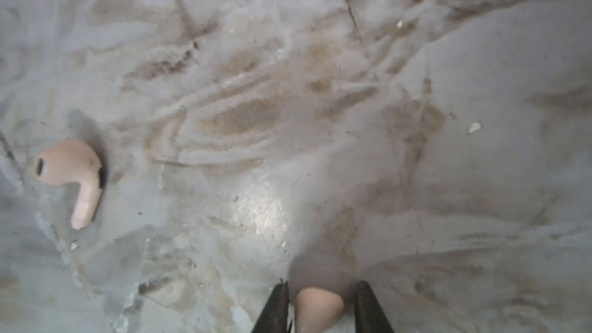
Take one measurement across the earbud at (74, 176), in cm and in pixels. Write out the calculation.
Physical size ≈ 2.6 cm
Edges: (53, 145), (96, 208)
Size in the image = sqrt((96 - 53)^2 + (208 - 145)^2) = 76 px
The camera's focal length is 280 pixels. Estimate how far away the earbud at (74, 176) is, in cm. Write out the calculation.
Distance from the camera = focal length * physical size / size in the image = 280 * 2.6 / 76 = 9.6 cm
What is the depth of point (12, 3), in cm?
9.9
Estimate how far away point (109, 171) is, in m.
0.104
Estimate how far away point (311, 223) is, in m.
0.095
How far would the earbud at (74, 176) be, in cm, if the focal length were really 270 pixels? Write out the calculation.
Distance from the camera = focal length * physical size / size in the image = 270 * 2.6 / 76 = 9.2 cm
